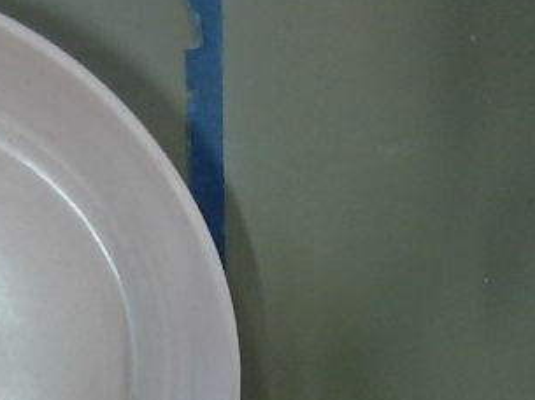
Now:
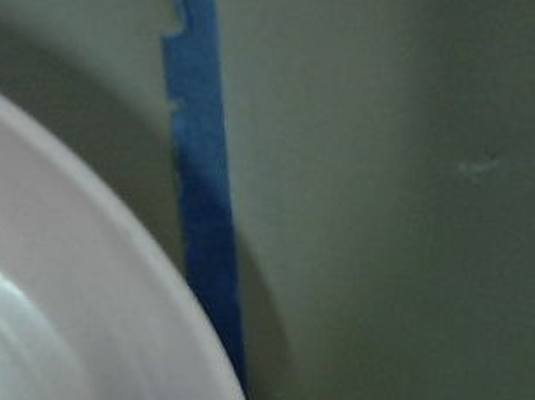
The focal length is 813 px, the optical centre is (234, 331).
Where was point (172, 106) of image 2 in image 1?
[189, 95]
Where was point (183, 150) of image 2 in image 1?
[194, 125]
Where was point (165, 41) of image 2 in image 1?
[187, 52]
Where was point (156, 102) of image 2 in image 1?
[179, 92]
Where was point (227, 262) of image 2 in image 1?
[218, 204]
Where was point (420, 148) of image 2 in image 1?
[352, 135]
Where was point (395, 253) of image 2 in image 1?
[333, 206]
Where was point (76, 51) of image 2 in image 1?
[128, 54]
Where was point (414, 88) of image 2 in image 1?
[350, 95]
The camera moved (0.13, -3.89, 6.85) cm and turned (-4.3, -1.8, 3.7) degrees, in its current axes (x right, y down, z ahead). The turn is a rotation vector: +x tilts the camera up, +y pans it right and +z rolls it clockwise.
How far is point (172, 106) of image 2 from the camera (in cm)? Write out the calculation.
Match in image 1: (189, 95)
Lens distortion: small
Corrected for the turn = (189, 95) rotated by (4.3, 1.8, -3.7) degrees = (196, 30)
Disparity in y = 30 - 106 = -76 px
Pixels from centre = 30 - 331 = -301 px
Depth = (focal length * move down - pixels from centre * move ahead) / disparity = (813 * (-3.89) - (-301) * 6.85) / (-76) = (-3162.57 - (-2061.85)) / (-76) = -1100.72 / (-76) = 14.5 cm
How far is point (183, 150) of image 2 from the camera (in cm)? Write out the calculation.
Match in image 1: (194, 125)
Lens distortion: small
Corrected for the turn = (194, 125) rotated by (4.3, 1.8, -3.7) degrees = (203, 61)
Disparity in y = 61 - 150 = -89 px
Pixels from centre = 61 - 331 = -270 px
Depth = (focal length * move down - pixels from centre * move ahead) / disparity = (813 * (-3.89) - (-270) * 6.85) / (-89) = (-3162.57 - (-1849.5)) / (-89) = -1313.07 / (-89) = 14.8 cm
